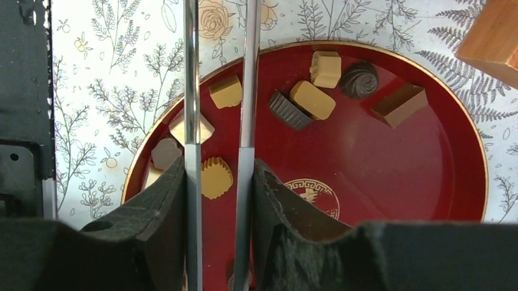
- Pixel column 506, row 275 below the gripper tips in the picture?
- Yes.
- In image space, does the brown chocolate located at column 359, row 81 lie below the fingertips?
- No.
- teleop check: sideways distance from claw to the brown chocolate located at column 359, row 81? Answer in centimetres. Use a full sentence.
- The sideways correction needed to align the end effector with the brown chocolate located at column 359, row 81 is 10.2 centimetres right.
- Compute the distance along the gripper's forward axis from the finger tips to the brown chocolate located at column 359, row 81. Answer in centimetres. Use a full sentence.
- The along-axis distance from the fingertips to the brown chocolate located at column 359, row 81 works out to 9.7 centimetres.
